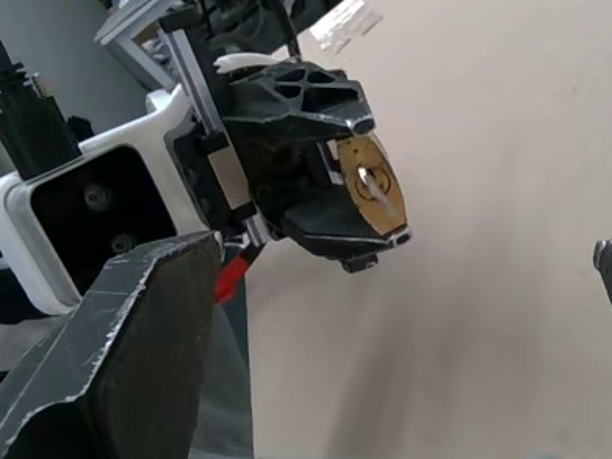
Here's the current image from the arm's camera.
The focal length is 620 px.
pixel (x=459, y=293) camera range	26.6 cm
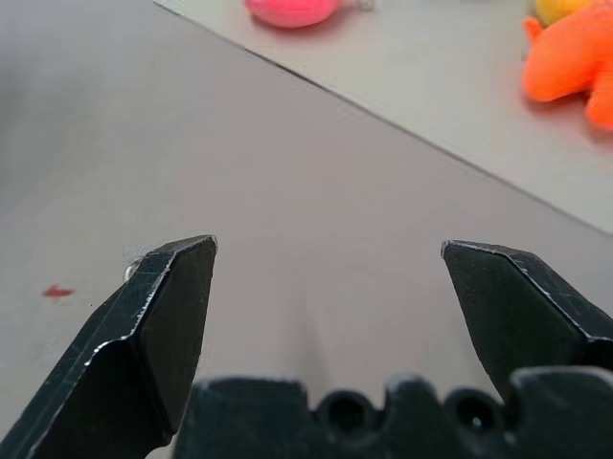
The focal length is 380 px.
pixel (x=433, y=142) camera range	25.9 cm
